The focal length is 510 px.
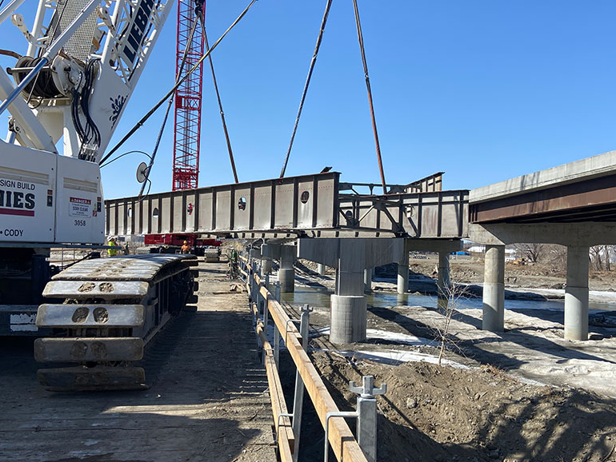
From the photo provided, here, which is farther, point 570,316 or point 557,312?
point 557,312

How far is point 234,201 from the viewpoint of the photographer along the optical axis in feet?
52.2

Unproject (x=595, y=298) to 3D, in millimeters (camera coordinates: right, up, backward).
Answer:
(18613, -4388, -32176)

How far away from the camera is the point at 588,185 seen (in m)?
13.2

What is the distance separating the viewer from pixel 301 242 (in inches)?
598

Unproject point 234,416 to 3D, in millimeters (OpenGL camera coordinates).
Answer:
(-915, -2323, -6299)

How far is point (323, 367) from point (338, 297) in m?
4.08

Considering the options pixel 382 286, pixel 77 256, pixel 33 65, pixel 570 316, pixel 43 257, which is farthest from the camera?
pixel 382 286

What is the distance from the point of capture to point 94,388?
698cm

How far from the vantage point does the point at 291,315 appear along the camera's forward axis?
18.6m

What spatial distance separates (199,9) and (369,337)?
1176cm

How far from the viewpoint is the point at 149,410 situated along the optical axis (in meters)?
6.48

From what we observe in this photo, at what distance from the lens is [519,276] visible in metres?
51.4

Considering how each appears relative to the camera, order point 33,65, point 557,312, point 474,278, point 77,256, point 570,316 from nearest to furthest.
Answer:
point 33,65 → point 77,256 → point 570,316 → point 557,312 → point 474,278

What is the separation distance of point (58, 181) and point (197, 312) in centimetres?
763

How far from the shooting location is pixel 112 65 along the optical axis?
12914mm

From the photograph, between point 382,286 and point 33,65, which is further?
point 382,286

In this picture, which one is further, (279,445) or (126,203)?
(126,203)

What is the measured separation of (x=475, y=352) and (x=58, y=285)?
11.9 metres

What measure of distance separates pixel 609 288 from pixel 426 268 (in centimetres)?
1829

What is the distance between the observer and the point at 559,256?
240 ft

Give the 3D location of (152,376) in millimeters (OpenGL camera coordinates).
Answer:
(-2399, -2260, -7827)

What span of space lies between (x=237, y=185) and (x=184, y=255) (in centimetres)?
470
